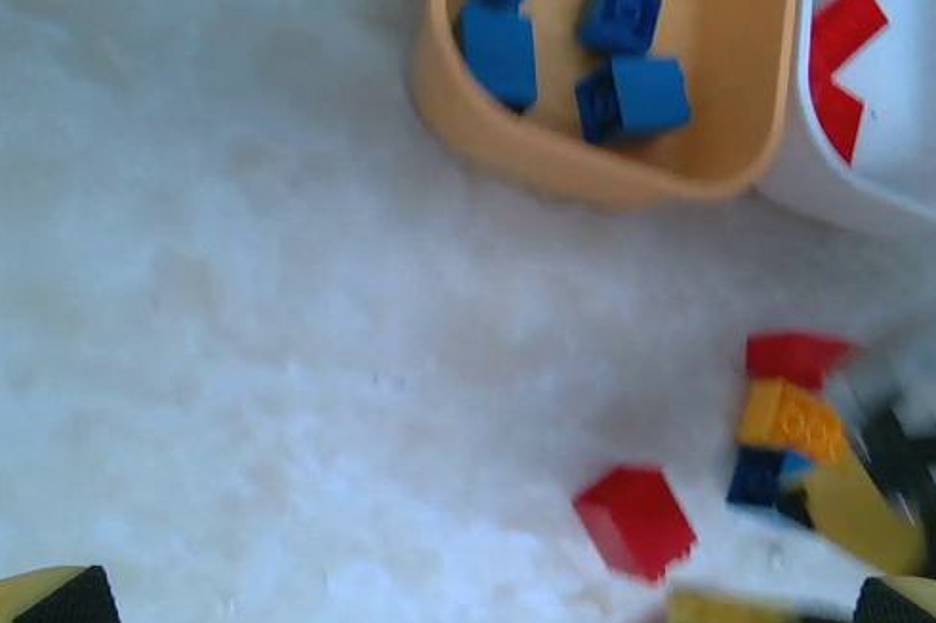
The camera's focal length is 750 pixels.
[request] If the small blue square brick @ (x=618, y=23) is the target, is a rightward correction in the camera view the wrong move?
[reply] no
[request] Should an alarm that triggers when the small blue square brick @ (x=618, y=23) is right of the gripper in the camera view stay silent?
[reply] no
